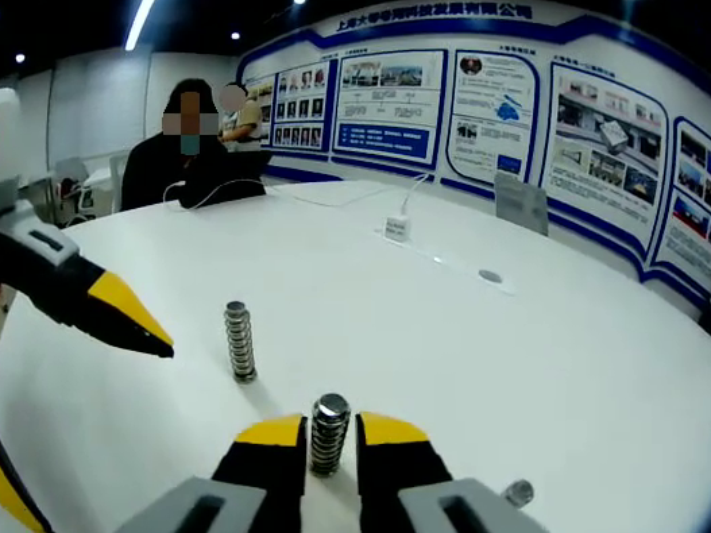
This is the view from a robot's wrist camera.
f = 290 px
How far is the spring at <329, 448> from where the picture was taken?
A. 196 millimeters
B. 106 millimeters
B. 106 millimeters
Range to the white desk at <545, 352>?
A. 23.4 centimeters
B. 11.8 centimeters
A. 23.4 centimeters
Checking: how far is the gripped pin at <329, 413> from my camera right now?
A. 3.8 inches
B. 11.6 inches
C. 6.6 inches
A. 3.8 inches
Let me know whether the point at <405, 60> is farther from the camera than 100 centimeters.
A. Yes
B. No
A. Yes
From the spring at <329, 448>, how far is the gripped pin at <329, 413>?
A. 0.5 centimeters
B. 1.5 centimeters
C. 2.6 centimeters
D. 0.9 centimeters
C. 2.6 centimeters
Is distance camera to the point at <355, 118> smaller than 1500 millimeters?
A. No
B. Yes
A. No
